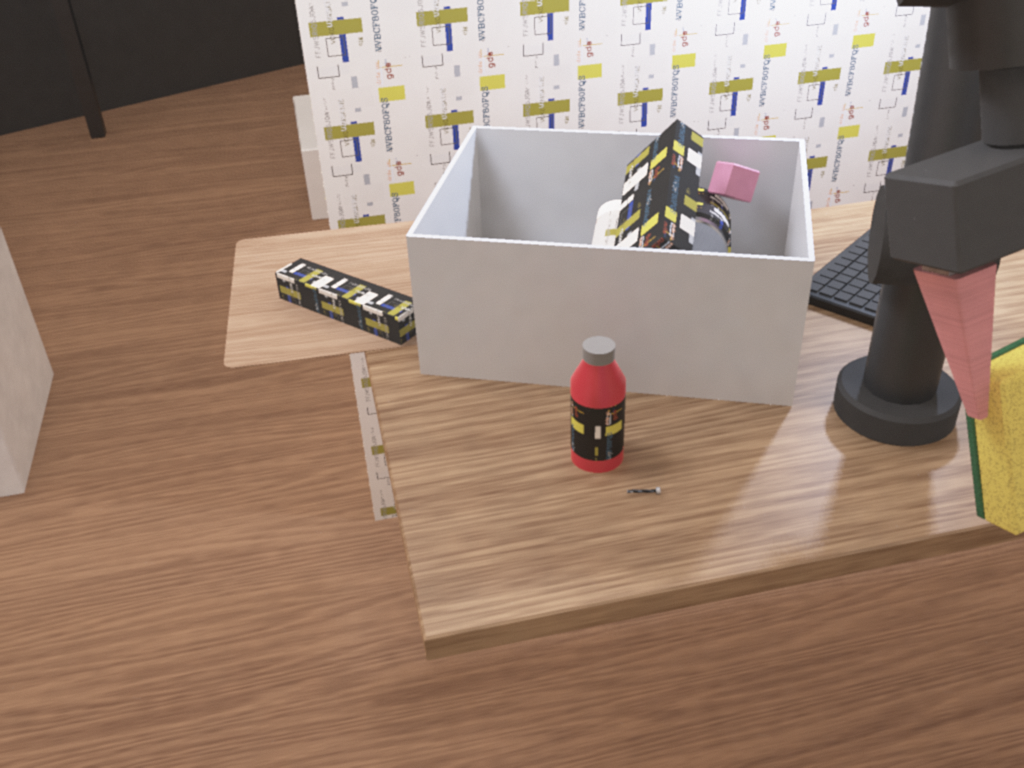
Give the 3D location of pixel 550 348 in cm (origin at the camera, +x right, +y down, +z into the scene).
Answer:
(4.1, -3.7, 107.1)

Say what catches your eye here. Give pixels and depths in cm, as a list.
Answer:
- bottle (598, 408): 93.4 cm

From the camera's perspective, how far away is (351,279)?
1.227 m

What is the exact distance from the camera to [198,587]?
1.905 m

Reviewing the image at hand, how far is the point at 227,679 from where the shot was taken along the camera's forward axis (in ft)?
5.668

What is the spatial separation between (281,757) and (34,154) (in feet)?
9.426

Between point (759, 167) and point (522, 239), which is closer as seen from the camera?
point (759, 167)

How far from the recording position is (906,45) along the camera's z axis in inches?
67.35

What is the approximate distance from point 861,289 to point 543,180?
0.411 m

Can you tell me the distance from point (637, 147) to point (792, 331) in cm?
35.3

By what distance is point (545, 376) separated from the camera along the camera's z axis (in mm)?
1093

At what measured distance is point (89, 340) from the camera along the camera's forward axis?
103.63 inches

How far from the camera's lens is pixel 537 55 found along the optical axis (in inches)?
62.08

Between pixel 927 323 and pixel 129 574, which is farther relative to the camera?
pixel 129 574

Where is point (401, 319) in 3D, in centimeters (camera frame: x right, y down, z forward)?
(-12.6, -7.4, 115.7)

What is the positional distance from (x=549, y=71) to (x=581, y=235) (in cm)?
40.9

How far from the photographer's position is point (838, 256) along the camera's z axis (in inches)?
50.50

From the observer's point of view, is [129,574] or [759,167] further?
[129,574]
